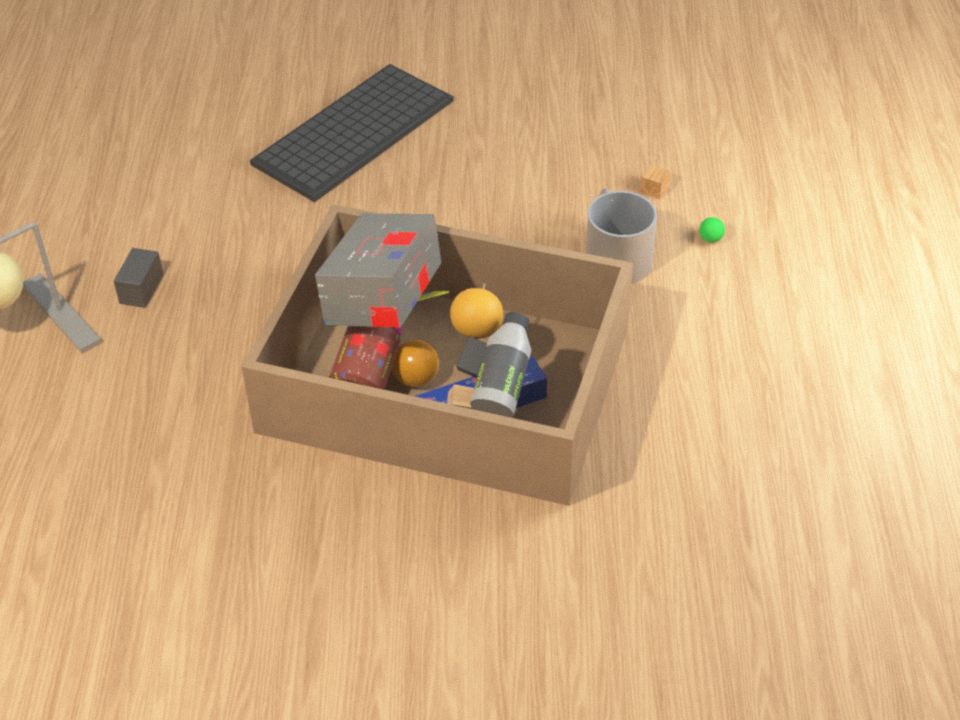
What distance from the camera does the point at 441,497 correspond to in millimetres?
1821

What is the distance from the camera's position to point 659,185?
2.162 m

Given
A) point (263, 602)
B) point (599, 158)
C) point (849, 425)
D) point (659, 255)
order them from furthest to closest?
point (599, 158) > point (659, 255) > point (849, 425) > point (263, 602)

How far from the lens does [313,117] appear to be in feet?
7.531

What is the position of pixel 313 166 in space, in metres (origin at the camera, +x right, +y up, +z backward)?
(-0.239, 0.278, -2.213)

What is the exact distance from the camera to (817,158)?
7.341 feet

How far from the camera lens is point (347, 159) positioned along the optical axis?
222.3 centimetres

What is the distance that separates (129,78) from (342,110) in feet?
1.167

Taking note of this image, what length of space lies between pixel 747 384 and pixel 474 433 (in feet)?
1.270

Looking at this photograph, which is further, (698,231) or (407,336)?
(698,231)

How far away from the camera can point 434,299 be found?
2.044 m

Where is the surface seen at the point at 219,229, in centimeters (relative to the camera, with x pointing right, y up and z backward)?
(-36.3, 18.2, -214.9)

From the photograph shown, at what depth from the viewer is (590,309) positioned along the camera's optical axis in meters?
1.981

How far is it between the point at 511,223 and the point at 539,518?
51.5 centimetres

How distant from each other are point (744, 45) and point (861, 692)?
3.812ft

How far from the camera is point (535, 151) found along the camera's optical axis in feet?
7.403

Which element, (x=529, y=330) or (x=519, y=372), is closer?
(x=519, y=372)
